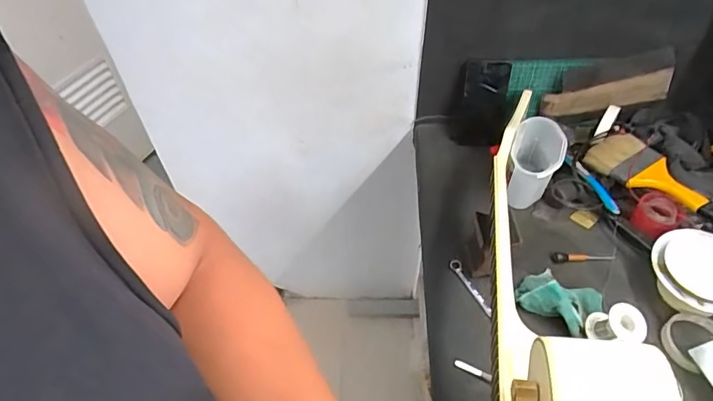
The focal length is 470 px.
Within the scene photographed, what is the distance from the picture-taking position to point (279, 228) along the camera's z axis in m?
1.35

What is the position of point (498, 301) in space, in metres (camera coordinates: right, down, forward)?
(0.162, 0.115, 0.541)

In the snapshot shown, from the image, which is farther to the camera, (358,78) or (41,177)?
(358,78)

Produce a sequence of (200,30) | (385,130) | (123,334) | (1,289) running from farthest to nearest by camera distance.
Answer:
(385,130) → (200,30) → (123,334) → (1,289)

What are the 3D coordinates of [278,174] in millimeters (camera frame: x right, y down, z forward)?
(-200, -66, 1223)

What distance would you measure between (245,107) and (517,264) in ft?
2.21

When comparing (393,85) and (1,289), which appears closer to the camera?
(1,289)

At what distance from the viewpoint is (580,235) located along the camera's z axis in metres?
0.79

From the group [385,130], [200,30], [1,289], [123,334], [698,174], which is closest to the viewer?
[1,289]

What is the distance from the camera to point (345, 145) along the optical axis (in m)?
1.11

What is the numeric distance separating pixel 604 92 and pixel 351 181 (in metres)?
0.59

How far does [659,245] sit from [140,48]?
999mm

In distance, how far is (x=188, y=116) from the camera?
43.77 inches

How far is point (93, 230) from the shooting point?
0.784 feet

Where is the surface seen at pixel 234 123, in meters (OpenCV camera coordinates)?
(-0.288, -0.182, 1.116)

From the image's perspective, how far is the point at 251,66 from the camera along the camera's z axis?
98.8cm

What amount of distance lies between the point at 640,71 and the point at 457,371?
0.64m

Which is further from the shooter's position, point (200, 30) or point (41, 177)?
point (200, 30)

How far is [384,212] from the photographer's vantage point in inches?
69.37

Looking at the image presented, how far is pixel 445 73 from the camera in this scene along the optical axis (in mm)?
962

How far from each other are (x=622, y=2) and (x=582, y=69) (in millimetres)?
134

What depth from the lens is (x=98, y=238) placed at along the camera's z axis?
240mm

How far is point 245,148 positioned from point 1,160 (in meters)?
1.00
